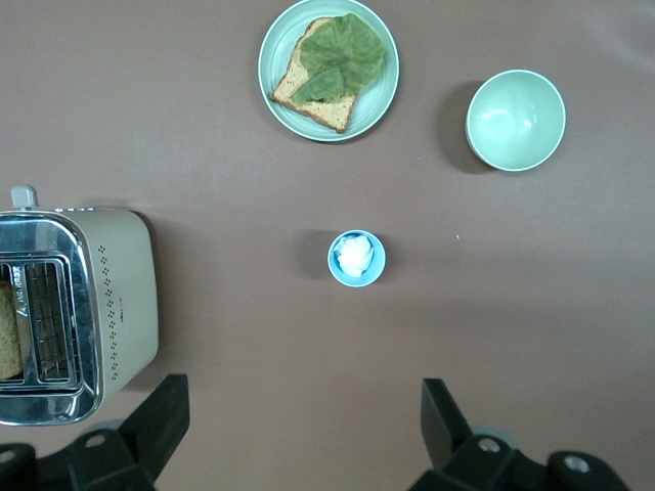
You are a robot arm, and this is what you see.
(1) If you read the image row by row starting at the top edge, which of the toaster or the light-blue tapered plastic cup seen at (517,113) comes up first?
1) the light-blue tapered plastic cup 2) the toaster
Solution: 1)
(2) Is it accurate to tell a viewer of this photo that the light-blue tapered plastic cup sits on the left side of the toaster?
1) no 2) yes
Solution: 1)
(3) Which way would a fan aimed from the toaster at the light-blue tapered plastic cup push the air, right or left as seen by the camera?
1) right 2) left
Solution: 1)
